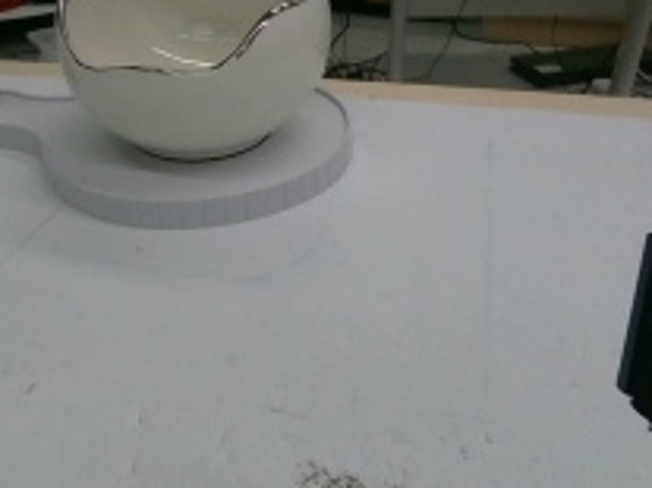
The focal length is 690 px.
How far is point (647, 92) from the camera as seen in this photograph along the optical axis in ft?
6.908

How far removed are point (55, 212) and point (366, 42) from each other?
2.326m

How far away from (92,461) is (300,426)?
0.066 meters

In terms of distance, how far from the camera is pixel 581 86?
215.5 centimetres

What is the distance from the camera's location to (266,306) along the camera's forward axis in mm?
267

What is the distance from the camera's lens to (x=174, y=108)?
0.295 m

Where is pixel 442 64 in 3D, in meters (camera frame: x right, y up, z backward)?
(0.376, 0.595, -2.340)

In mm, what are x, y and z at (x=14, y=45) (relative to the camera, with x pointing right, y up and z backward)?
(-1217, 779, -2520)

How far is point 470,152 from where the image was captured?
37.9 cm

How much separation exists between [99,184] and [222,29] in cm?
11.9

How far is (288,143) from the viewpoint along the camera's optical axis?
0.354 m

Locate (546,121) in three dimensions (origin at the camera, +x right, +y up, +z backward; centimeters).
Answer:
(12.4, 7.0, -41.2)

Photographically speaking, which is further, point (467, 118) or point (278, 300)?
point (467, 118)

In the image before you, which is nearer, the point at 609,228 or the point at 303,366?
the point at 303,366

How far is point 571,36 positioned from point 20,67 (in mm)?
2154

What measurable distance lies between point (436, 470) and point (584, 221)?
0.161m

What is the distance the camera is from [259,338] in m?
0.252

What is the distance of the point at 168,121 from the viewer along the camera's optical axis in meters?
0.300

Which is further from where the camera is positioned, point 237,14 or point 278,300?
point 237,14

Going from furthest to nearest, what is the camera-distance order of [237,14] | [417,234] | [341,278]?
[237,14] > [417,234] > [341,278]

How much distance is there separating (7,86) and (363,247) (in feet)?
1.028

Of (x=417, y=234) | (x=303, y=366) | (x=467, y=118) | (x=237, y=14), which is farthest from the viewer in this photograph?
(x=467, y=118)

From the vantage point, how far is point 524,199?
13.34 inches
